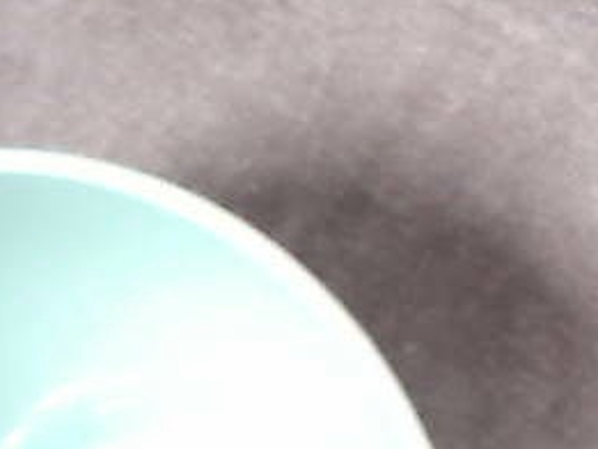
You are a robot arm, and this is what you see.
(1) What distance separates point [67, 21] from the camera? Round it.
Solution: 0.20 m.
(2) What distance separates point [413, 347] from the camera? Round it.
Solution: 0.17 m.
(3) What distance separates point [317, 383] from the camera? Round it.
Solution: 0.14 m.
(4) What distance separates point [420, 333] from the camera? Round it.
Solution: 0.17 m.
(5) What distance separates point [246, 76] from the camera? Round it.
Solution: 0.19 m.
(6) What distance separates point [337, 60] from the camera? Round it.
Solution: 0.18 m.
